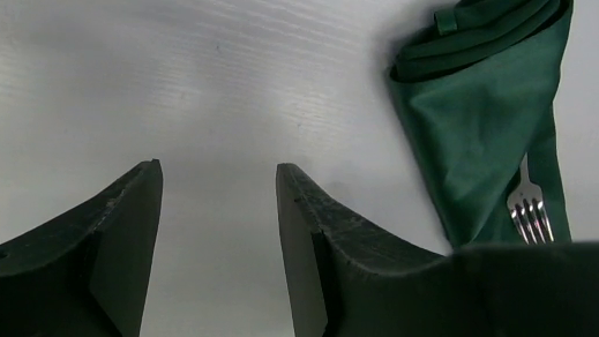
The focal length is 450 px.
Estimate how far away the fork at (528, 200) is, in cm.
29.6
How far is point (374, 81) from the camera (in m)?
0.237
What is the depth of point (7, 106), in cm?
18.9
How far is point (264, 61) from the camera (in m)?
0.214
